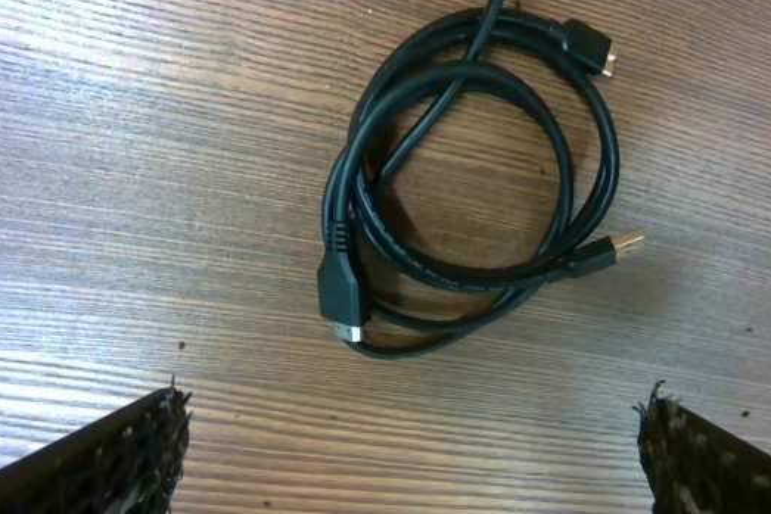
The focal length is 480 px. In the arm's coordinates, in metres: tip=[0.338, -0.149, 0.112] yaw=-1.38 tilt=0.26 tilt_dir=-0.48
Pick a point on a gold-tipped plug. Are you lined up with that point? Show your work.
Gold-tipped plug: pixel (628, 242)
Where the gripper would land: (374, 256)
Gap right in the picture: about 0.098 m
Gap up in the picture: about 0.014 m
Picture right, in the arm's axes = (cos(yaw), sin(yaw)) = (cos(-1.38), sin(-1.38)) = (0.190, -0.982)
Picture up, in the arm's axes = (-sin(yaw), cos(yaw)) = (0.982, 0.190)
Move = gap right * picture right + gap up * picture up = 0.098 * (0.190, -0.982) + 0.014 * (0.982, 0.190) = (0.032, -0.094) m
Goal = tip + move = (0.338, -0.149) + (0.032, -0.094) = (0.370, -0.243) m
Length of the move = sqrt(0.032^2 + (-0.094)^2) = 0.099 m
Lined up (within 0.02 m)? 0.099 >= 0.02, so no
